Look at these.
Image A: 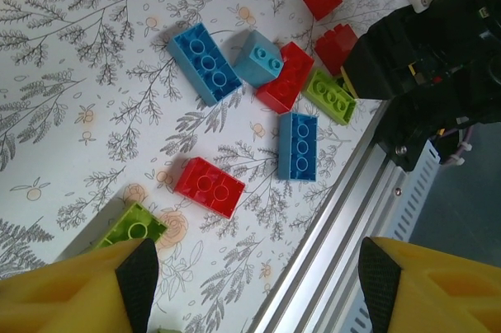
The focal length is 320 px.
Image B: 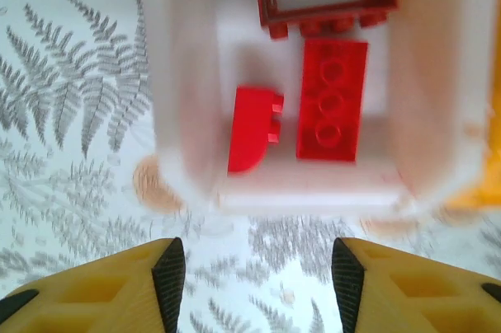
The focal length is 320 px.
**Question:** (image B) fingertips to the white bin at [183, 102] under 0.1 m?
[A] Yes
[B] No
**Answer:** A

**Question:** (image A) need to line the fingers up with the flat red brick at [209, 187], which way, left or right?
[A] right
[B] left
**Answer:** B

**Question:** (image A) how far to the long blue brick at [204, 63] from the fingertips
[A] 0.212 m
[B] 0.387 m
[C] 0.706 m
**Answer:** A

